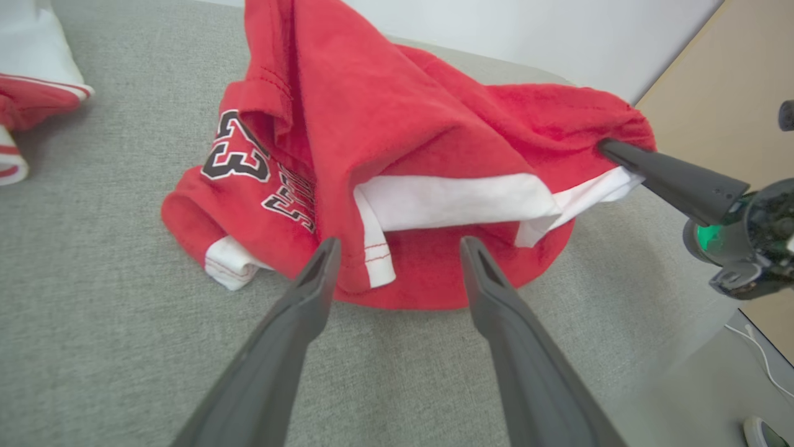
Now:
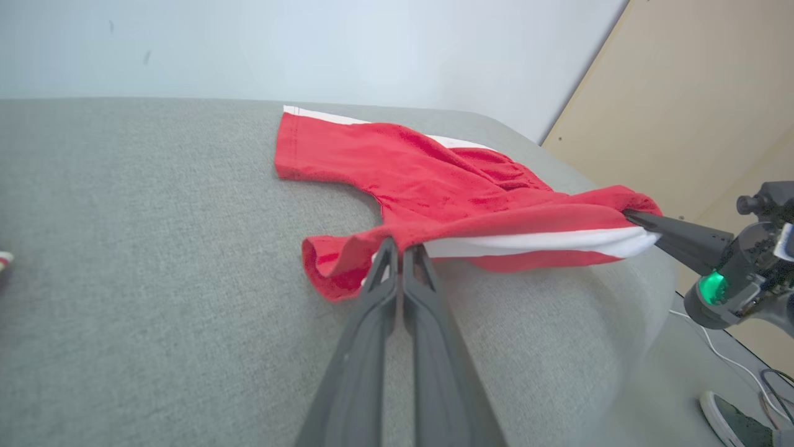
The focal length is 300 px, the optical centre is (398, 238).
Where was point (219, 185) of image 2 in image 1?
hidden
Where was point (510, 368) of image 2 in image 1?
[554, 308]
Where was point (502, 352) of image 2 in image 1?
[547, 291]
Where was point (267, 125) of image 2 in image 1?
hidden
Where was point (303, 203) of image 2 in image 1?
hidden
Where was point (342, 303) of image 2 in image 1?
hidden
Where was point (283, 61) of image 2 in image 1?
out of view
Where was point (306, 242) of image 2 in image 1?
moved
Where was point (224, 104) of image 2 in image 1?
hidden
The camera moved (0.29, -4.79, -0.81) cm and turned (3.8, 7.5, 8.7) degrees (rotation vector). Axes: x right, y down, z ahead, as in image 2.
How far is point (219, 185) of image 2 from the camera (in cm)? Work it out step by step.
Same point in image 1: hidden, so can't triangulate
Depth ≈ 22.4 cm
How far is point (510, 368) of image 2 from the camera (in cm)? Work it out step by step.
Same point in image 1: (554, 308)
Lens distortion: small
Corrected for the turn = (554, 308) rotated by (-3.8, -7.5, -8.7) degrees = (519, 304)
Shift in y = 304 - 368 = -64 px
Pixels from centre = 304 - 238 = 66 px
Depth = (focal length * move down - pixels from centre * move ahead) / shift = (300 * (-4.79) - 66 * (-0.81)) / (-64) = (-1437 - (-53.46)) / (-64) = -1383.54 / (-64) = 21.6 cm
